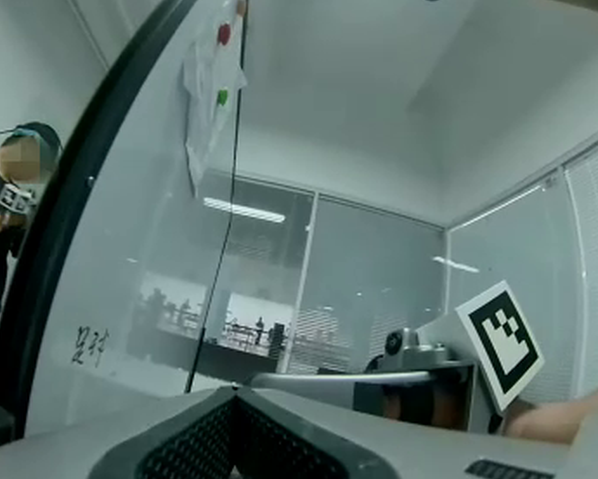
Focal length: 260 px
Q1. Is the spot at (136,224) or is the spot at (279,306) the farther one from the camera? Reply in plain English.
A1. Probably the spot at (279,306).

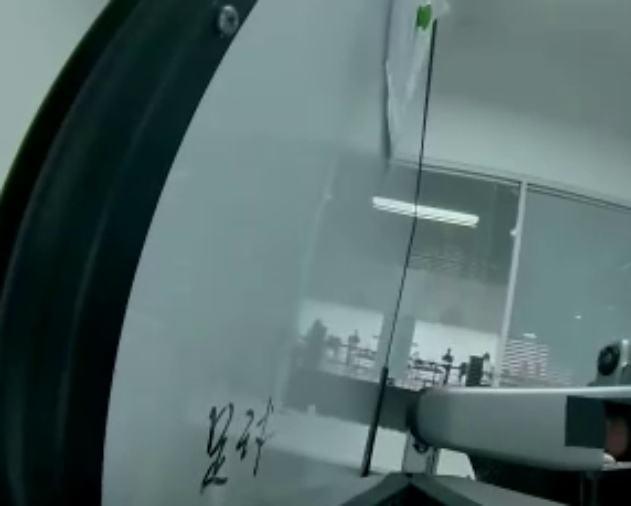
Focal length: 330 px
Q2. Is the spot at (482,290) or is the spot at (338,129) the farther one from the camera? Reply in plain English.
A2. Probably the spot at (482,290).

